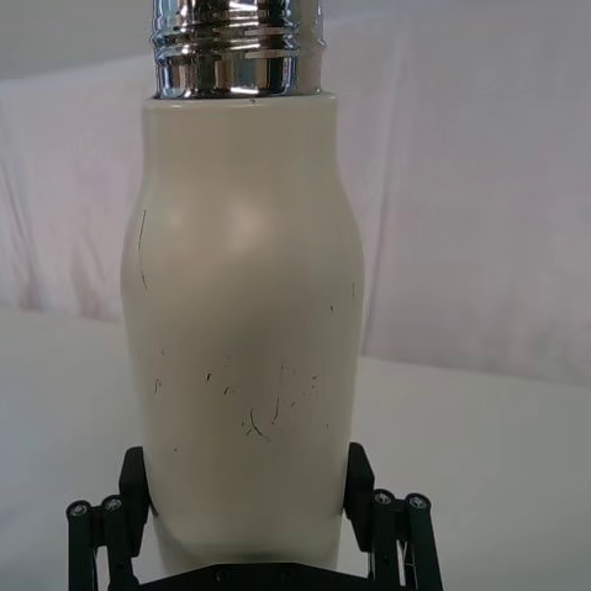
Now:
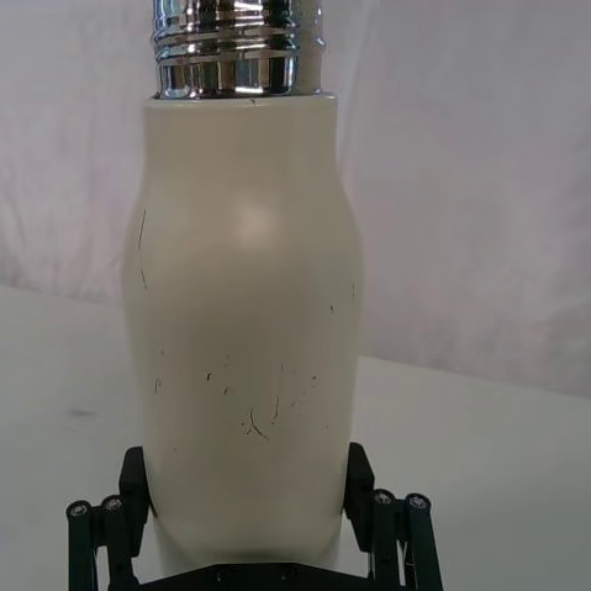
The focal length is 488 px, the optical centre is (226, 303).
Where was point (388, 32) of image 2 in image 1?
[415, 81]
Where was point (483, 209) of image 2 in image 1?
[516, 227]
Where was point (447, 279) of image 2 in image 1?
[488, 291]
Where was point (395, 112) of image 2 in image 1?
[428, 149]
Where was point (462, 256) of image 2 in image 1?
[500, 269]
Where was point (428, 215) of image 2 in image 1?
[466, 235]
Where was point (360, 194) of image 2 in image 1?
[402, 221]
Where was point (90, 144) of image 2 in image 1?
hidden
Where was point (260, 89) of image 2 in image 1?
moved
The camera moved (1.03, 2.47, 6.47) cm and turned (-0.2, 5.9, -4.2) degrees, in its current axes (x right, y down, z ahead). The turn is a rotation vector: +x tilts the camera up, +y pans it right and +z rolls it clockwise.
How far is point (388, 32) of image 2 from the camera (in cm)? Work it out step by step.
In image 1: (415, 81)
Lens distortion: small
Without the rotation = (415, 81) rotated by (0.2, -5.9, 4.2) degrees = (375, 99)
Disparity in y = 99 - 32 = 67 px
Pixels from centre = 99 - 303 = -204 px
Depth = (focal length * move down - pixels from centre * move ahead) / disparity = (488 * 2.47 - (-204) * 6.47) / 67 = (1205.36 - (-1319.88)) / 67 = 2525.24 / 67 = 37.7 cm
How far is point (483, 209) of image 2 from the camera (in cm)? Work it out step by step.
In image 1: (516, 227)
Lens distortion: small
Without the rotation = (516, 227) rotated by (0.2, -5.9, 4.2) degrees = (456, 248)
Disparity in y = 248 - 209 = 39 px
Pixels from centre = 248 - 303 = -55 px
Depth = (focal length * move down - pixels from centre * move ahead) / disparity = (488 * 2.47 - (-55) * 6.47) / 39 = (1205.36 - (-355.85)) / 39 = 1561.21 / 39 = 40.0 cm
